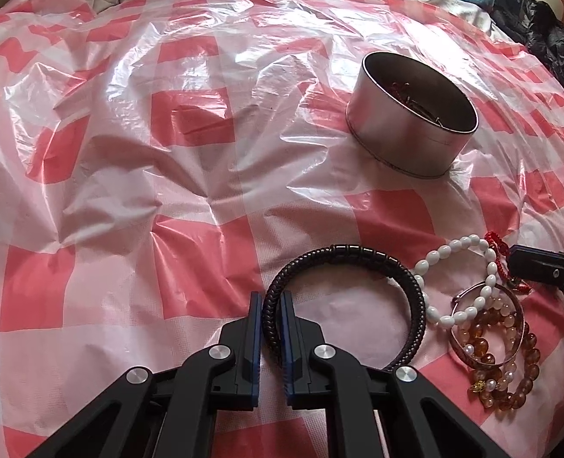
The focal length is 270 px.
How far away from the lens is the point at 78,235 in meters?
0.12

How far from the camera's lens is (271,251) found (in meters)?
0.14

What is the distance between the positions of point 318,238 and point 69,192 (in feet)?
0.52

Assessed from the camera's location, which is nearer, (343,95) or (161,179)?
(161,179)

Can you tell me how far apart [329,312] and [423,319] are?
4.9cm

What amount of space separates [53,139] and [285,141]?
183mm

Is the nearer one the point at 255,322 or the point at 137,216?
the point at 255,322

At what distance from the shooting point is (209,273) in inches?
4.73

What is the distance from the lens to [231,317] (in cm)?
11.2

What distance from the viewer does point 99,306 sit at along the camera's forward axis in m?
0.10

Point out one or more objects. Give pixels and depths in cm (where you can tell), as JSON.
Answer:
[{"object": "round metal tin", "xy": [411, 125], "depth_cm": 13.9}, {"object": "black braided bracelet", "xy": [376, 254]}, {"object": "red-and-white checked plastic sheet", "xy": [139, 167], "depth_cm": 14.2}, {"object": "white bead bracelet", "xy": [463, 280]}, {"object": "thin metal bangle", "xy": [455, 342]}, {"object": "dark jacket", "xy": [554, 42]}]

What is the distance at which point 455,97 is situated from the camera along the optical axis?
0.550 feet

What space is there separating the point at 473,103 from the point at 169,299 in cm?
34.8

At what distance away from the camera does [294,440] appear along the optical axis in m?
0.08

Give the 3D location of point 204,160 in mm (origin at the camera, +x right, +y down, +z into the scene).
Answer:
(-47, -42, 155)

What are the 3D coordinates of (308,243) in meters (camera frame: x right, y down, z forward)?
(0.014, 0.008, 0.140)

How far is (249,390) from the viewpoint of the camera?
6.6 cm

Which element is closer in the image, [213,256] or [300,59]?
[213,256]
